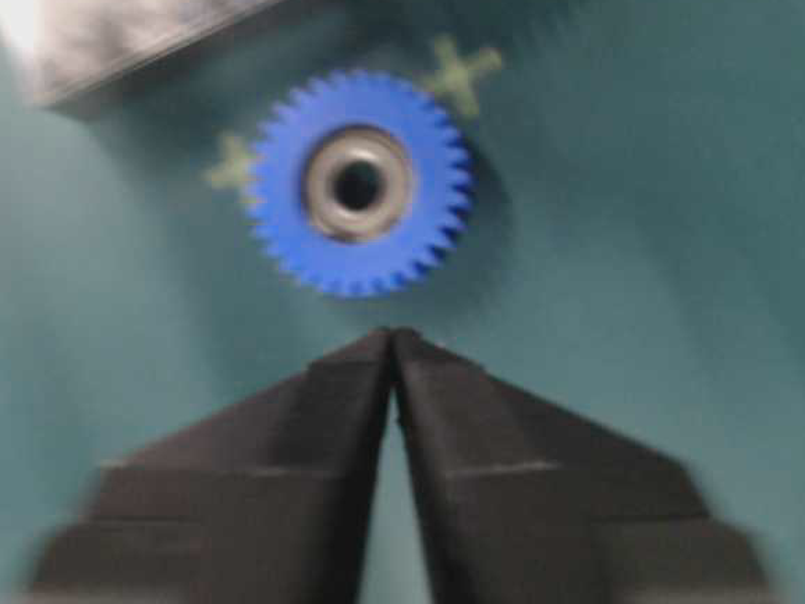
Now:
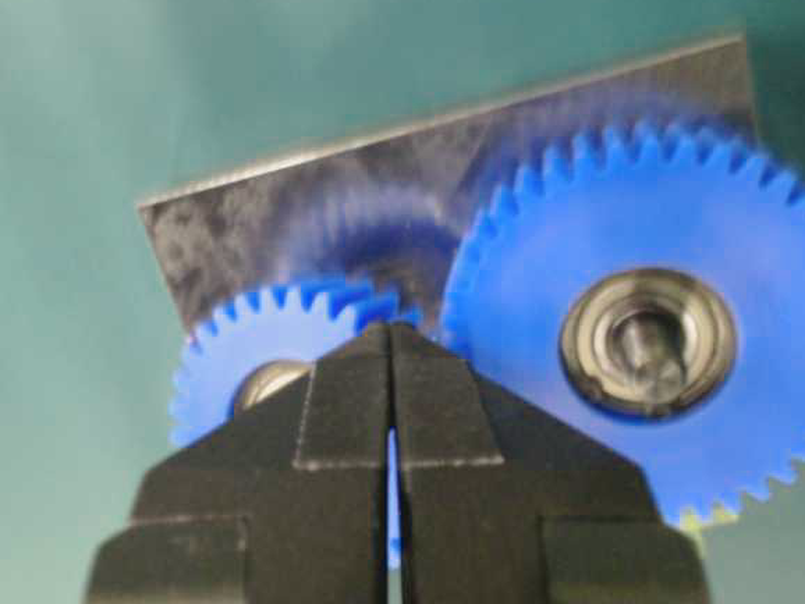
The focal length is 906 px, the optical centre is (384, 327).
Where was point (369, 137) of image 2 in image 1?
out of view
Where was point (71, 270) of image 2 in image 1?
out of view
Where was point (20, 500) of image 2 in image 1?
out of view
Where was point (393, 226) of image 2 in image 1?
out of view
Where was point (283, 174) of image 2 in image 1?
out of view
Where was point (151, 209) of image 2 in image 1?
out of view
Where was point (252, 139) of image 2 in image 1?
out of view
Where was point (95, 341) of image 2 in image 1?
out of view
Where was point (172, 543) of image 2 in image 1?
on the gripper
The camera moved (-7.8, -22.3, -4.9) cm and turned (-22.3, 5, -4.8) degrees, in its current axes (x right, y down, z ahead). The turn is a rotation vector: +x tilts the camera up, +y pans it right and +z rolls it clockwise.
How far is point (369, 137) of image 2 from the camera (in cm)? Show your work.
Same point in image 1: out of view, so can't triangulate
Depth ≈ 21.4 cm
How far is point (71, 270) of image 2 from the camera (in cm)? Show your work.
Same point in image 1: out of view, so can't triangulate
Depth ≈ 25.8 cm
